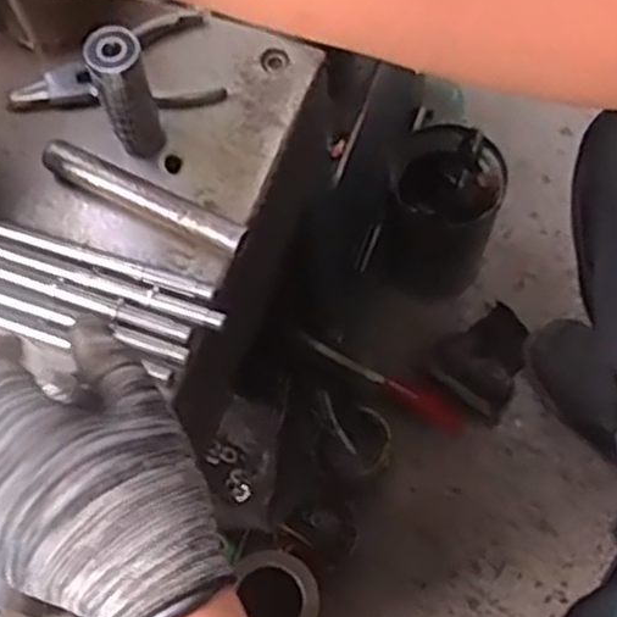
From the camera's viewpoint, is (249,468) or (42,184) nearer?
(42,184)

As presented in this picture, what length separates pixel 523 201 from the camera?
1.057 m

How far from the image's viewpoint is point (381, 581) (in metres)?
0.867

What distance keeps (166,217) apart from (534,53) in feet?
0.816

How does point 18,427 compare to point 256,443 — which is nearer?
point 18,427

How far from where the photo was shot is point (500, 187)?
34.43 inches

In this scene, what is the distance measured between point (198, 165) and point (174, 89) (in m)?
0.060

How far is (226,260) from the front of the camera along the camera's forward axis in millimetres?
546

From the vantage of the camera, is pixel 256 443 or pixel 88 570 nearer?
pixel 88 570

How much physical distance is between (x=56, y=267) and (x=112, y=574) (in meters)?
0.233

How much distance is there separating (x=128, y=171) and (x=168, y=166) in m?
0.026

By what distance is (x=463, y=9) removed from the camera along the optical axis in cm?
38.2

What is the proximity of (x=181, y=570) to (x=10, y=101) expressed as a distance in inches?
14.37

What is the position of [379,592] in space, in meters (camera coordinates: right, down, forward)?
(0.073, 0.290, 0.866)

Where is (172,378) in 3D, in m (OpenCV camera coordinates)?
(-0.080, 0.042, 0.512)

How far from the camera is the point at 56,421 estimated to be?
372mm

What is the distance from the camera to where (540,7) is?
1.223ft

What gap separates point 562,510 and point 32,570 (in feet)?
2.180

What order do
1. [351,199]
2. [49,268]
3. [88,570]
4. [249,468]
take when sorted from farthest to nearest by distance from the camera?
1. [351,199]
2. [249,468]
3. [49,268]
4. [88,570]

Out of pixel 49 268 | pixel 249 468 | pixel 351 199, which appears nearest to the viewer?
pixel 49 268

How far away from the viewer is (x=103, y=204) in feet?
1.849

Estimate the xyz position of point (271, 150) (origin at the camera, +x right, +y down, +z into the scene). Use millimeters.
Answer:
(-24, -102, 579)

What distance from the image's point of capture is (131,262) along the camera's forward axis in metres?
0.537
